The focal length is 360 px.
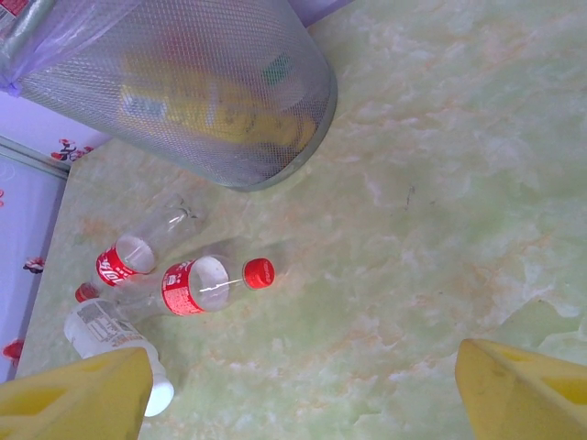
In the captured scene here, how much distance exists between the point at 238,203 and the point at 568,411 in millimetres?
428

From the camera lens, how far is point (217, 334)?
16.23 inches

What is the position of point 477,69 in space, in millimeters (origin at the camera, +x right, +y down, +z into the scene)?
(175, -146, 340)

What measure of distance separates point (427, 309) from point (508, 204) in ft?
0.353

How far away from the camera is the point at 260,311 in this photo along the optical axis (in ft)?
1.279

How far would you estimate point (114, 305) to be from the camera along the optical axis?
0.488 meters

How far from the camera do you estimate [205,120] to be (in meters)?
0.317

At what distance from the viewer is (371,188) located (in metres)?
0.363

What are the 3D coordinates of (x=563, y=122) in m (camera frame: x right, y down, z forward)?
(0.216, -0.079, 0.285)

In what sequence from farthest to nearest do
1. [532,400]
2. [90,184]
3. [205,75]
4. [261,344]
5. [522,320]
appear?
1. [90,184]
2. [261,344]
3. [205,75]
4. [522,320]
5. [532,400]

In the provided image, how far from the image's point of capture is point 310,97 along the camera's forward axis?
38.6 centimetres

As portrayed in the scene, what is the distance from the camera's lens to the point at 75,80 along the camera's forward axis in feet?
0.803

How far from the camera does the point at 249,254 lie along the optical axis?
42.5 centimetres

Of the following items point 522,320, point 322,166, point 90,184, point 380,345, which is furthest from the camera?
point 90,184

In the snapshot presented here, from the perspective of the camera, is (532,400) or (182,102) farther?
(182,102)

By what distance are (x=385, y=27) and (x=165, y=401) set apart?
1.633 feet

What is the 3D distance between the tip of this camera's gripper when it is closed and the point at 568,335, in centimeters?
24.1

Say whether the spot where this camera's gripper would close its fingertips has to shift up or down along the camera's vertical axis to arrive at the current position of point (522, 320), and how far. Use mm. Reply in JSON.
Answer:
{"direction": "down", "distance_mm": 36}

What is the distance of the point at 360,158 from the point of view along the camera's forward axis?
382mm

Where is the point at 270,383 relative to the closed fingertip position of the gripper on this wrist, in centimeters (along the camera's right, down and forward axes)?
(-2.8, 12.6, 26.2)

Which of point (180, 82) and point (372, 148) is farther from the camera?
point (372, 148)

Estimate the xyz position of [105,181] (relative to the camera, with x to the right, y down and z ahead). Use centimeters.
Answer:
(-37.2, -7.7, 69.3)

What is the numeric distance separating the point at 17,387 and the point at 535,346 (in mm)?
292

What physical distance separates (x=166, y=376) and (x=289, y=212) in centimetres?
25.2

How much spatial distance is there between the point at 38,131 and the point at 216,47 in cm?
66.2

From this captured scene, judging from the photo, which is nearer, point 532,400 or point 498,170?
point 532,400

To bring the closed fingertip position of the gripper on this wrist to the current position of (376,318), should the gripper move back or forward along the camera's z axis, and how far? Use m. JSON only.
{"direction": "forward", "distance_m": 0.225}
